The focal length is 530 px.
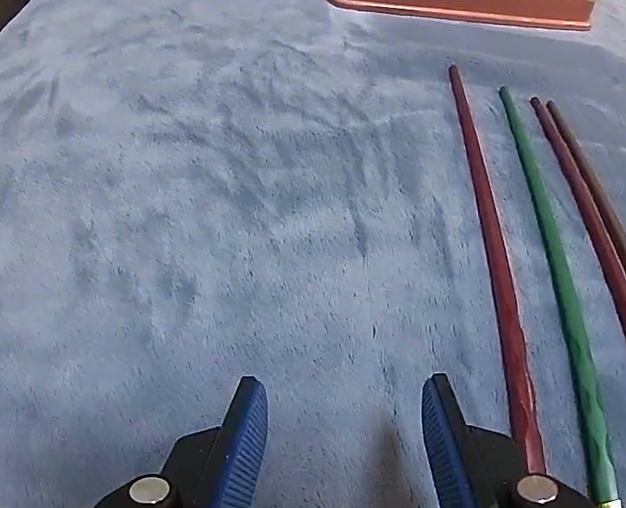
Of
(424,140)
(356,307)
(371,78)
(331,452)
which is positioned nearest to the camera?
(331,452)

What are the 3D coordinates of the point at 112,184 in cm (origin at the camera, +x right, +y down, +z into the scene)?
(-7.8, -2.7, 19.7)

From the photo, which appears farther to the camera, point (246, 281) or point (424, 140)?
point (424, 140)

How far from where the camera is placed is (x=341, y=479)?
13.9 cm

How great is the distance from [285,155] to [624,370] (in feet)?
0.502

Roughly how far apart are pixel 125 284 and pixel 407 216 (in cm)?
10.4

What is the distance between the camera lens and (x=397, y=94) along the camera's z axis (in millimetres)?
239

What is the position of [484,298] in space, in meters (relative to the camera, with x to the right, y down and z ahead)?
(0.059, 0.015, 0.177)

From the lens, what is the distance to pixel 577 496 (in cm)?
7.1

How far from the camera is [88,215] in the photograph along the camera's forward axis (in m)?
0.188

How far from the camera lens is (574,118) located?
0.242 m

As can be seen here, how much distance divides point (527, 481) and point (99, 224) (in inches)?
6.47

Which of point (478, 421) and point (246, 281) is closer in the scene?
point (478, 421)

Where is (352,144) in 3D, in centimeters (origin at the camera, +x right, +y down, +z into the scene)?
(1.6, -4.6, 21.7)

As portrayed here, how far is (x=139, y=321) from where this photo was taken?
164 millimetres

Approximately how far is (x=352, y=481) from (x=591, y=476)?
0.244 ft

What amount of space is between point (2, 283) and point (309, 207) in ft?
0.384

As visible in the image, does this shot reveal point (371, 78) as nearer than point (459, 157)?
No

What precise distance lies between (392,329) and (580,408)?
0.068m

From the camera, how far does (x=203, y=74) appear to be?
24.1 centimetres

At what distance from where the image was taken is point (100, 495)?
130 mm

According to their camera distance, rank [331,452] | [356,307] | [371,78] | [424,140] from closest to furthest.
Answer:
[331,452] → [356,307] → [424,140] → [371,78]

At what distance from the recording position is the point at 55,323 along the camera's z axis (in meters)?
0.161
